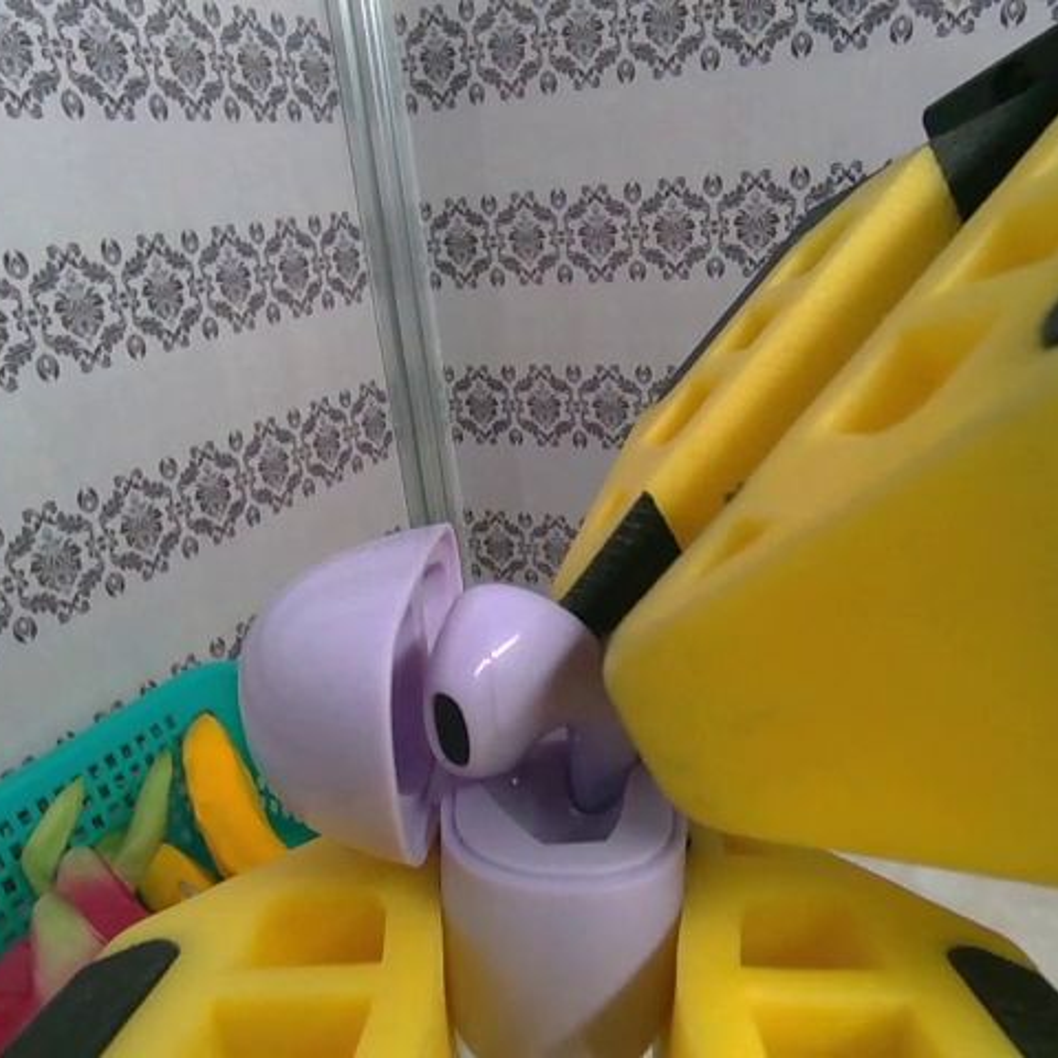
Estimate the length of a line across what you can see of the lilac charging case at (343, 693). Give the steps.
True span ≈ 2.5 cm
Endpoints: (329, 837), (359, 548)
Span in pixels = √((359 − 329)² + (837 − 548)²) = 291 px
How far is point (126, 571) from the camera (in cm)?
53.9
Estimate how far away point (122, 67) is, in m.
0.505
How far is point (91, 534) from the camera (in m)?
0.515
